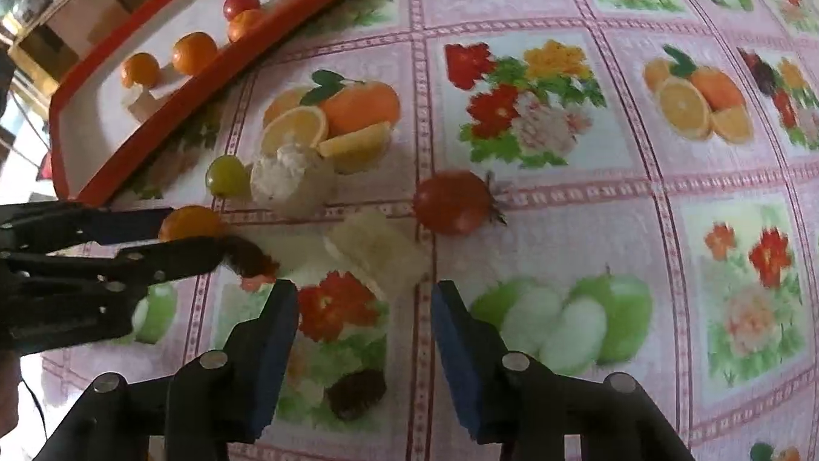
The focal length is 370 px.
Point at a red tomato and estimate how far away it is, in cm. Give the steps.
Position in the image: (451, 203)
Edge pixels: (416, 218), (489, 189)
Size in the image = sqrt((489 - 416)**2 + (218 - 189)**2) = 79 px
Physical size ~ 3.3 cm
Distance from the camera = focal length * physical size / size in the image = 370 * 3.3 / 79 = 15.5 cm
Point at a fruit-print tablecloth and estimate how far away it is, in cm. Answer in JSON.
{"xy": [635, 152], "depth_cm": 15.2}
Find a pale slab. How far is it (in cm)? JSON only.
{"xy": [376, 253], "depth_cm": 14.1}
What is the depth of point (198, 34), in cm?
24.4
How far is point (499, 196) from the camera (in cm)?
16.5
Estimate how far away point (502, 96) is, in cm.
18.8
